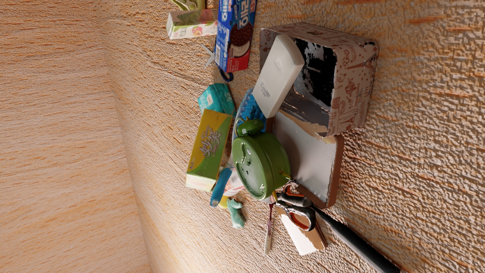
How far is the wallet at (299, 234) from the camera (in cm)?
70.6
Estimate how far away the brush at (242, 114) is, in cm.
75.2
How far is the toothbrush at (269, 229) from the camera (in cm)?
83.7
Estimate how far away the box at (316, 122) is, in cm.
55.3
